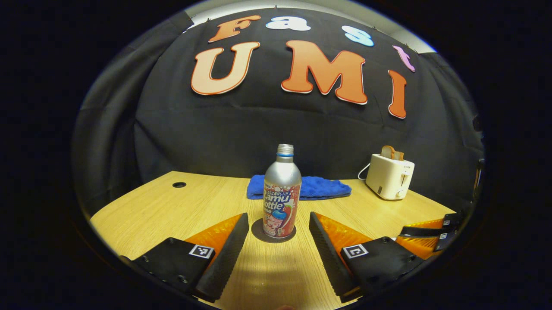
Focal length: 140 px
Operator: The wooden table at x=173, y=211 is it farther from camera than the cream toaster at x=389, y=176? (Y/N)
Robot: N
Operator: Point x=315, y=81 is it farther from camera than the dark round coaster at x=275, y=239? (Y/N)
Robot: Y
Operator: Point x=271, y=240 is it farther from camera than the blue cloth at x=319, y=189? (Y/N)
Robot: N
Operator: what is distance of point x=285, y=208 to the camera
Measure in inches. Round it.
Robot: approximately 8in
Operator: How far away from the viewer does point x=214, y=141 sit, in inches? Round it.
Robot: approximately 20in
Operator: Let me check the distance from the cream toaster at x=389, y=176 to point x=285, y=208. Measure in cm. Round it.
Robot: approximately 42cm
